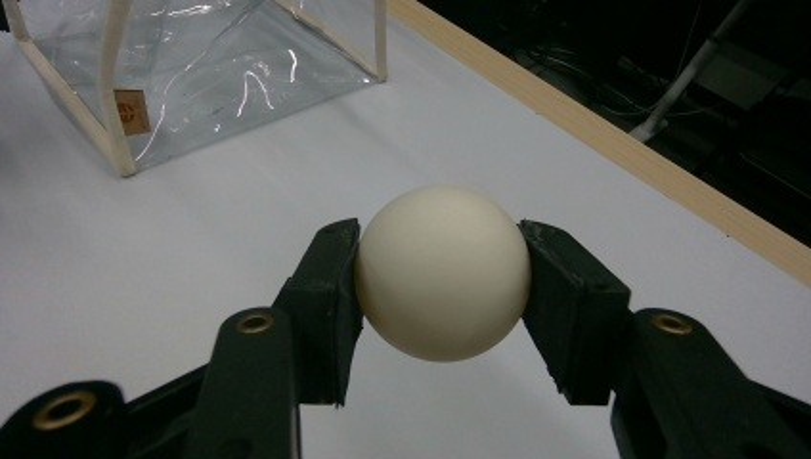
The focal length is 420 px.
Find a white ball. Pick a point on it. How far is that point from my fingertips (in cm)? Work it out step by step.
Where the fingertips would meet: at (437, 260), depth ≈ 11.2 cm
White ball: at (442, 272), depth ≈ 8.3 cm
Forward = object depth - fingertip depth = 8.3 - 11.2 = -2.9 cm
Right of the fingertips ≈ -0.1 cm
Down from the fingertips ≈ 0.0 cm
Distance = √(forward² + right² + down²) = √((-2.9)² + (-0.1)² + 0.0²) = 2.9 cm
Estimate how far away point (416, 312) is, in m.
0.084
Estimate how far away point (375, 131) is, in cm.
36.6
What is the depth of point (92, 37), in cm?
38.4
